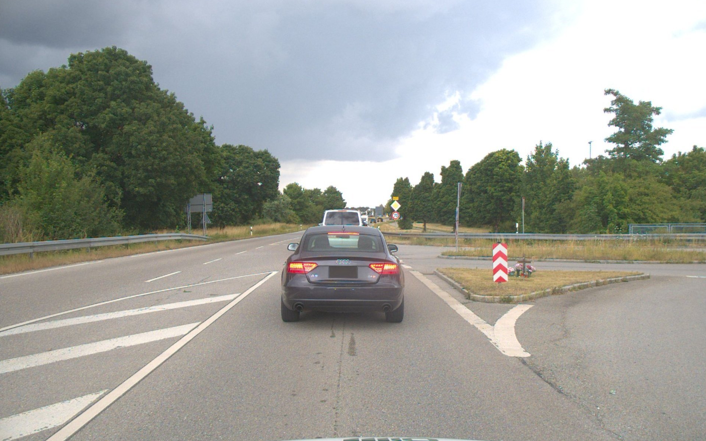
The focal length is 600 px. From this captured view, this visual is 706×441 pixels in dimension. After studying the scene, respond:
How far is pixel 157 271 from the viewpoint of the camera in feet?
57.2

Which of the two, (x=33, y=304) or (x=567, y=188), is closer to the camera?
(x=33, y=304)

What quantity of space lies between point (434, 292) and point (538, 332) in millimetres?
4458

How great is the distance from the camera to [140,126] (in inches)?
1442

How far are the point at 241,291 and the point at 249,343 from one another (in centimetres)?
533

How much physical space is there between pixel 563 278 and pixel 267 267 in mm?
9057

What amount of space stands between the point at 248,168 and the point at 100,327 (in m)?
62.8

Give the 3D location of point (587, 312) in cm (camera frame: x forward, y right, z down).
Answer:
(996, 392, 147)

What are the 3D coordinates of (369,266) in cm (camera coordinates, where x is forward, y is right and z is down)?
(804, 23, 59)

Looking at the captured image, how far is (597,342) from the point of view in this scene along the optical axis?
7482 mm

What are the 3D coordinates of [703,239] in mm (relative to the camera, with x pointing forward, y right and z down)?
(33211, 19593, 1006)

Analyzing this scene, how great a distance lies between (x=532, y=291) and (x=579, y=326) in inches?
124

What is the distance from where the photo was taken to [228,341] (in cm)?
757

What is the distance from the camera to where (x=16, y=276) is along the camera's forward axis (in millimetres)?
15663

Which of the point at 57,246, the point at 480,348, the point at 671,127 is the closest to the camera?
the point at 480,348

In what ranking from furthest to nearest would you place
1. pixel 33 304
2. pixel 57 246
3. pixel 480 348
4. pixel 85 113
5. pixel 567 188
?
pixel 567 188, pixel 85 113, pixel 57 246, pixel 33 304, pixel 480 348

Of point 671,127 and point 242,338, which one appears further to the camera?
point 671,127

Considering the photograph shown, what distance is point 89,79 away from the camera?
37.4 meters

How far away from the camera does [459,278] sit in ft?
46.9

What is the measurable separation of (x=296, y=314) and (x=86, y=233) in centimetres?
1956

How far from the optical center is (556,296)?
39.8ft

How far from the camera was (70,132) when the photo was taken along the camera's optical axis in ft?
115

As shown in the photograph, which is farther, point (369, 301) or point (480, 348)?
point (369, 301)
